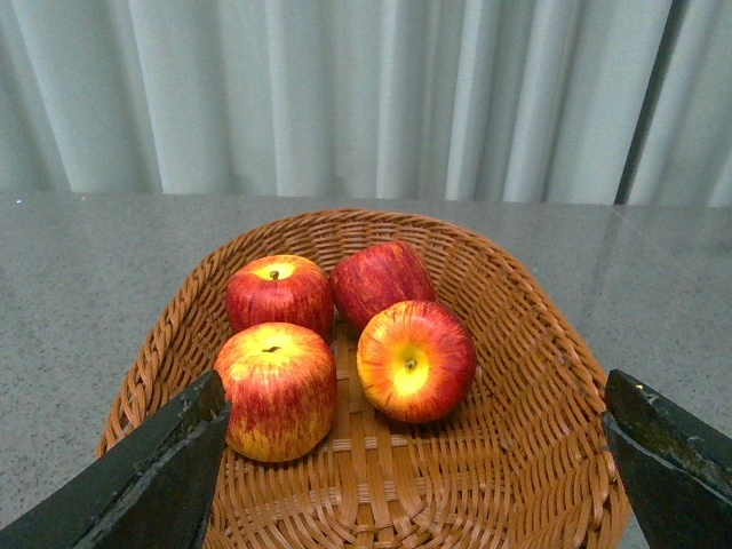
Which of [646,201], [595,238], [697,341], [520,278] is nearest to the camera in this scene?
[520,278]

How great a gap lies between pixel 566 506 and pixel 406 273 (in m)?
0.158

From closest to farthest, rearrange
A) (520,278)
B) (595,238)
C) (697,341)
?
(520,278) < (697,341) < (595,238)

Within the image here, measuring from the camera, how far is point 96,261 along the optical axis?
1.544ft

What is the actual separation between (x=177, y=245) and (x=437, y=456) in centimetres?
37.8

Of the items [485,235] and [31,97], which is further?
[31,97]

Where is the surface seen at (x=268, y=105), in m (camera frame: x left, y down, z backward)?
(0.130, -0.234, -0.605)

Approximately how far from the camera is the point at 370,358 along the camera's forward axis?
247 mm

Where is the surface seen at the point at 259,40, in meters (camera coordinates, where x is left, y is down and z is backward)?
(0.133, -0.301, -0.567)

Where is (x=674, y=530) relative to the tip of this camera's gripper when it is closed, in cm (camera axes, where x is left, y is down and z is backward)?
(-4.5, 2.2, 2.2)

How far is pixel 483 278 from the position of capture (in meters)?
0.354

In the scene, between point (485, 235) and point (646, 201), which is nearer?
point (485, 235)

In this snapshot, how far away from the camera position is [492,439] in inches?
10.39

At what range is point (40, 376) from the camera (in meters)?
0.321

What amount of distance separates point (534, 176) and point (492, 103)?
11.6cm

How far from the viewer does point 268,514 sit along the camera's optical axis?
22.2 cm

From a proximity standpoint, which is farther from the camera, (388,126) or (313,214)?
(388,126)

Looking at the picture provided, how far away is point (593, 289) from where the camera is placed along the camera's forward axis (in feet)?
1.435

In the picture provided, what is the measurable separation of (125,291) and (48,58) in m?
0.349

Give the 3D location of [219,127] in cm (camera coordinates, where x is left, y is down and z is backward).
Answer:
(20.2, -21.2, -62.6)

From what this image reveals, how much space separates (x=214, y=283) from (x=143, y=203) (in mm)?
364

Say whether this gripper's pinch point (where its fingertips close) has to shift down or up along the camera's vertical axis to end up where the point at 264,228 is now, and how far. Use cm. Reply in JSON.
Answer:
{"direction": "up", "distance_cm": 6.7}

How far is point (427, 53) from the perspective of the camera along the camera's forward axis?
58.3cm

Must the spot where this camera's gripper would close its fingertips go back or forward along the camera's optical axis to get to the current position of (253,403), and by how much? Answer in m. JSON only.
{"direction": "forward", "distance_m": 0.118}

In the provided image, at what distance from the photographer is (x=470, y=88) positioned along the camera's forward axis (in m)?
0.575

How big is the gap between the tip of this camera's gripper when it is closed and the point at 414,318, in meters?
0.150

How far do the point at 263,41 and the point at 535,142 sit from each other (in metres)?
0.374
